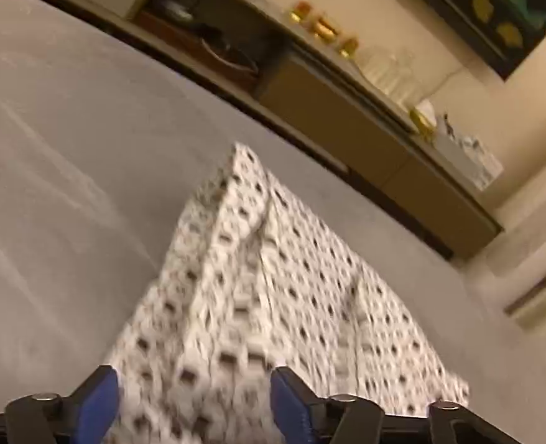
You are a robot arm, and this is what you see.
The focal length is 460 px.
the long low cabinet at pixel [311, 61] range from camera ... 158 centimetres.
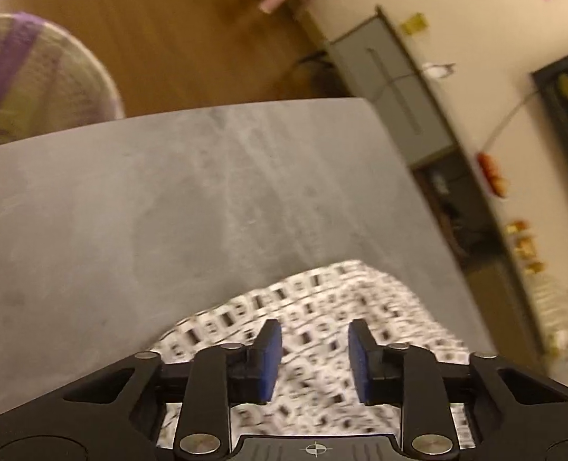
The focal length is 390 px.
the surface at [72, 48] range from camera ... 40 centimetres.
